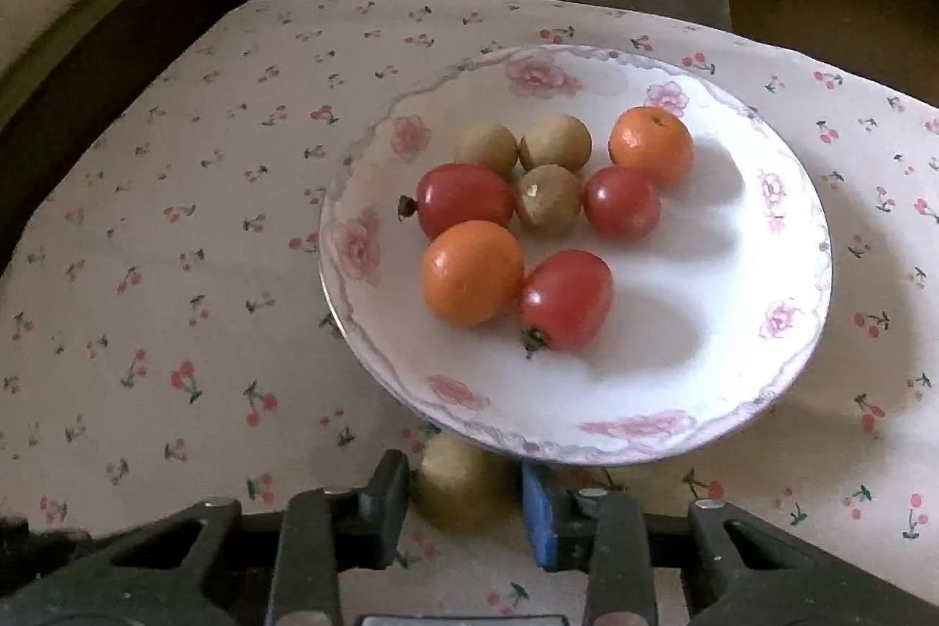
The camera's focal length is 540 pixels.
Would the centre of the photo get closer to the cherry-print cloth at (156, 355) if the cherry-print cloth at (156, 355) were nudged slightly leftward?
no
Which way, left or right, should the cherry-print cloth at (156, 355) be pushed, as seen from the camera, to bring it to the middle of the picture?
right
